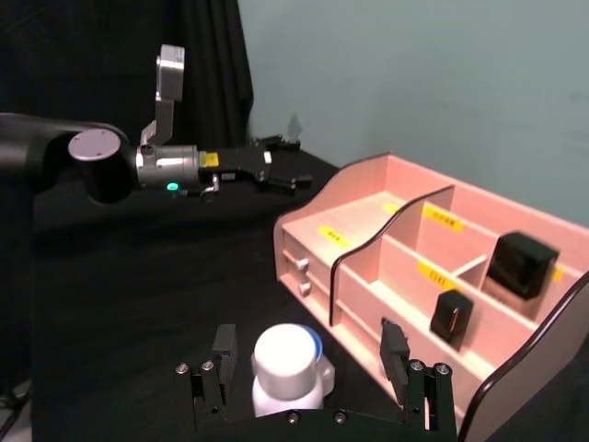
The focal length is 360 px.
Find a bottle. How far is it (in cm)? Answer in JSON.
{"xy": [295, 375], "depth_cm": 19.2}
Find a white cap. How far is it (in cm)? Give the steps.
Location: (285, 358)
Edges: (283, 324), (286, 399)
Size in the image = sqrt((286 - 283)^2 + (399 - 324)^2) = 75 px
Actual size: about 4.1 cm
Depth = focal length * actual size / size in the image = 360 * 4.1 / 75 = 19.7 cm
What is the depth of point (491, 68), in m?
0.48
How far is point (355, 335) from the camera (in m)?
0.38
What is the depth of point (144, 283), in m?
0.48
